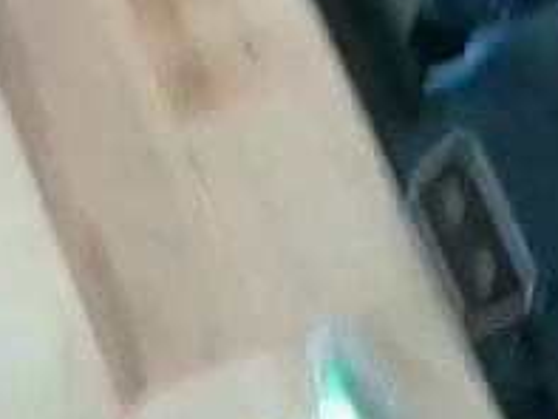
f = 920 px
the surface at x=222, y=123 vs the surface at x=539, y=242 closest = the surface at x=539, y=242
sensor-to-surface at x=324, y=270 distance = 0.262 m
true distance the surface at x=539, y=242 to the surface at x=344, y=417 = 0.074 m
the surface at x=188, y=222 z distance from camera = 0.263 m
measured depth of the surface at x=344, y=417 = 0.248 m
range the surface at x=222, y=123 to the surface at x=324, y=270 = 0.052 m
